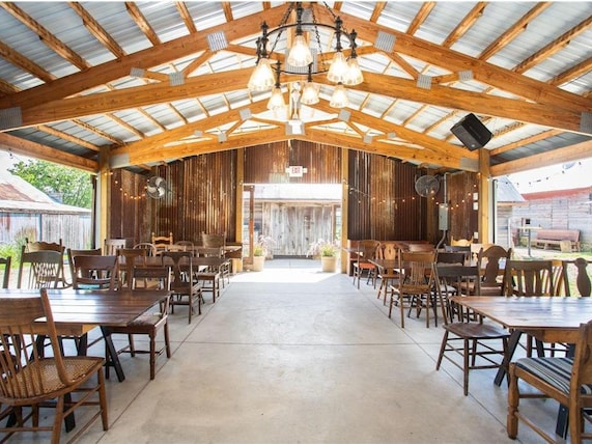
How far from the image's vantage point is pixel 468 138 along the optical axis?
5.74m

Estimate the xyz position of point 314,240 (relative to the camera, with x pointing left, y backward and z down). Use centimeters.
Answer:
(-69, -1325, 68)

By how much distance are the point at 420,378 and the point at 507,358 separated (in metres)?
0.73

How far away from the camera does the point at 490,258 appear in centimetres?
461

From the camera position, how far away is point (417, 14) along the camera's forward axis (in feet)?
13.2

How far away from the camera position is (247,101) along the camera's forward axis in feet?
26.2

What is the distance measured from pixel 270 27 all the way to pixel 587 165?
17486 mm

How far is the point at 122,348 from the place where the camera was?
385 cm

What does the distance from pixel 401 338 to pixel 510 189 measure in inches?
338

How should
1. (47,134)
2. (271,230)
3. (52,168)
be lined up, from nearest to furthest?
(47,134) < (271,230) < (52,168)

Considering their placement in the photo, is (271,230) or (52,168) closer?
(271,230)

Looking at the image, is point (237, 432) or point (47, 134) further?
point (47, 134)

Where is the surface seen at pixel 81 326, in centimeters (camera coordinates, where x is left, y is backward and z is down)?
(130, -213, 63)

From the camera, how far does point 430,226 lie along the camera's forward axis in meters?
9.96

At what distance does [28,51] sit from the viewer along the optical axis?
3.79m

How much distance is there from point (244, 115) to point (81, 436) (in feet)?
19.9

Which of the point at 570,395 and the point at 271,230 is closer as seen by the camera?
the point at 570,395

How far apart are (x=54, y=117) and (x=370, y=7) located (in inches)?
165

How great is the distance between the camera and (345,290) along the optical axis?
7.26 metres

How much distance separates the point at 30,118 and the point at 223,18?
2.75 metres

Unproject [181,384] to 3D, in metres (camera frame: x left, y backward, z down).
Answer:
(0.97, -3.00, 1.38)

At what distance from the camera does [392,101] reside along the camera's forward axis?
22.6 feet

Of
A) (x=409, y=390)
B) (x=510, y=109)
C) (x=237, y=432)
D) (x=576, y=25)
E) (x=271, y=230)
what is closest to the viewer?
(x=237, y=432)
